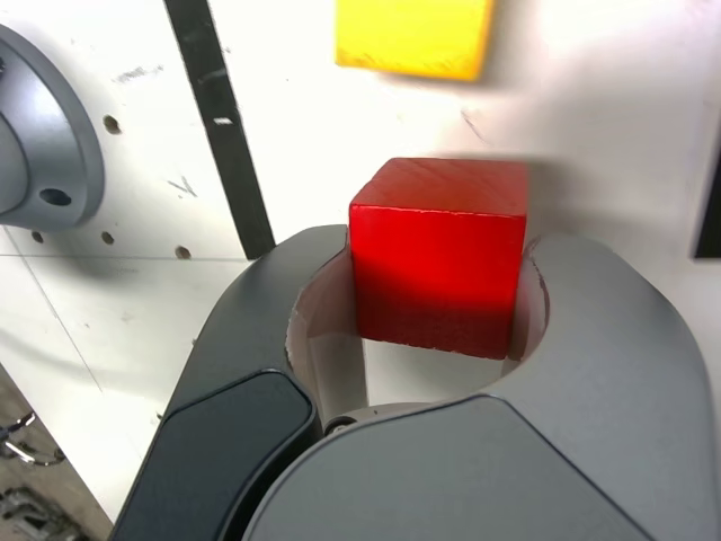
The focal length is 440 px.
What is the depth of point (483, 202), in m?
0.102
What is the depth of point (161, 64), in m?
0.185
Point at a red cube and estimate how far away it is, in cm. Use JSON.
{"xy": [439, 257], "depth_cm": 10.3}
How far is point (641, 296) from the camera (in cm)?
8.1
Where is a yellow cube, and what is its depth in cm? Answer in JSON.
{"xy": [414, 36], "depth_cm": 11.3}
